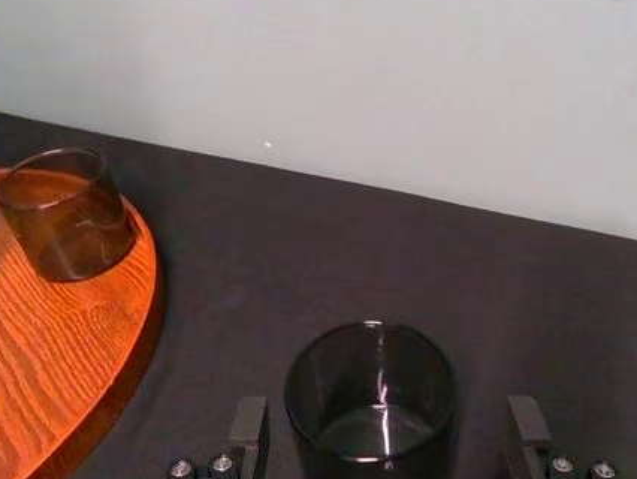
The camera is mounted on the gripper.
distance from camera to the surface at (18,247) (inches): 16.4
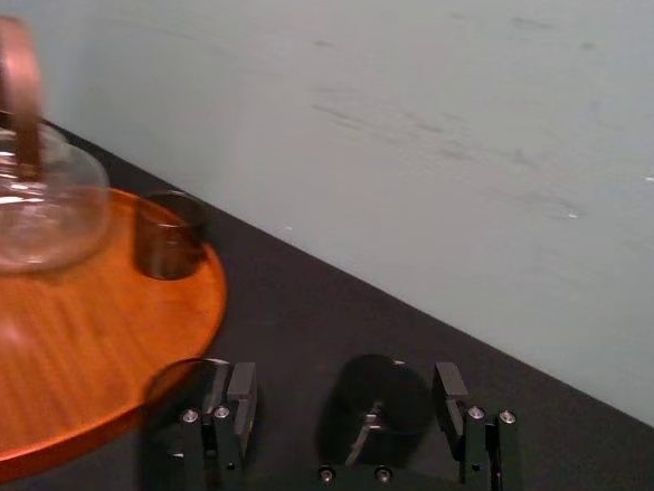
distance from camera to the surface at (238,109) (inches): 20.0
